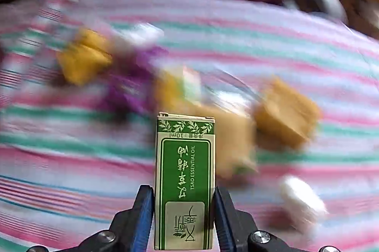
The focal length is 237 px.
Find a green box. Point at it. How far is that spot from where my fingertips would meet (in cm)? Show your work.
Where the fingertips would meet: at (183, 195), depth ≈ 12.9 cm
Green box: at (185, 182), depth ≈ 11.0 cm
Forward = object depth − fingertip depth = 11.0 − 12.9 = -1.9 cm
Right of the fingertips ≈ 0.1 cm
Down from the fingertips ≈ -1.2 cm
Total distance = √(forward² + right² + down²) = √((-1.9)² + 0.1² + (-1.2)²) = 2.2 cm
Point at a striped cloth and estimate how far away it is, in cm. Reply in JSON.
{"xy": [356, 100], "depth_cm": 31.5}
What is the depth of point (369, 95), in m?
0.32
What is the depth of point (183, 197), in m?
0.11
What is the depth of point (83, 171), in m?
0.25
